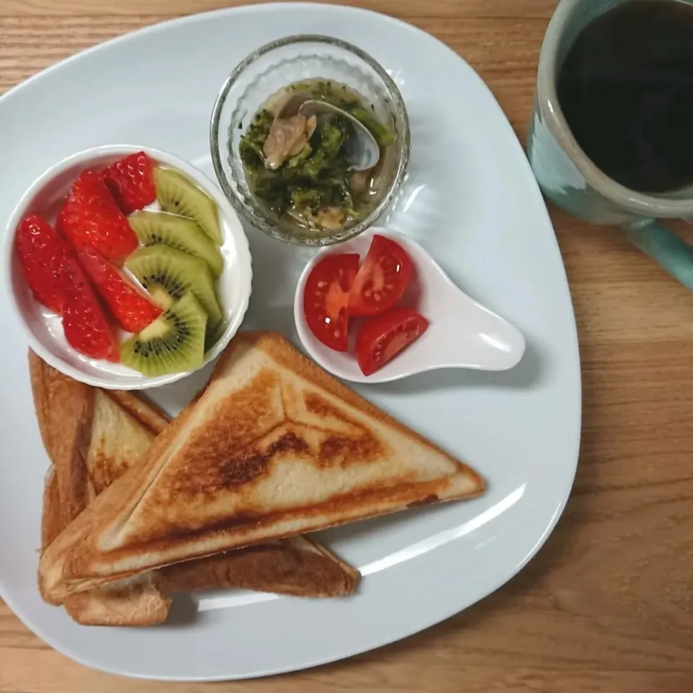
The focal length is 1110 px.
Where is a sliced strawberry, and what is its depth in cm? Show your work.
Pixel: (86, 317)
Opposite edges: (66, 262), (101, 358)
Size in the image = sqrt((101 - 66)**2 + (358 - 262)**2) = 102 px
Actual size ~ 3.6 cm
Distance from the camera = focal length * actual size / size in the image = 1110 * 3.6 / 102 = 39.2 cm
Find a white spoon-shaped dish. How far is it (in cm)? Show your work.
Pixel: (443, 315)
Opposite edges: (294, 302), (523, 343)
Size in the image = sqrt((523 - 294)**2 + (343 - 302)**2) = 233 px
Actual size ~ 8.6 cm
Distance from the camera = focal length * actual size / size in the image = 1110 * 8.6 / 233 = 41.0 cm
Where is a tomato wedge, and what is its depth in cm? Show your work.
Pixel: (330, 299)
Opposite edges: (325, 346), (335, 254)
Size in the image = sqrt((335 - 325)**2 + (346 - 254)**2) = 93 px
Actual size ~ 3.4 cm
Distance from the camera = focal length * actual size / size in the image = 1110 * 3.4 / 93 = 40.6 cm
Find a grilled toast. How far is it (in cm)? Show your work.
Pixel: (253, 473)
Opposite edges: (43, 556), (404, 426)
Size in the image = sqrt((404 - 43)**2 + (556 - 426)**2) = 384 px
Actual size ~ 14.4 cm
Distance from the camera = focal length * actual size / size in the image = 1110 * 14.4 / 384 = 41.6 cm
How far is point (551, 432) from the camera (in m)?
0.418
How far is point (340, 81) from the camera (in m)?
0.416
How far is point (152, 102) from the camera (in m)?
0.423
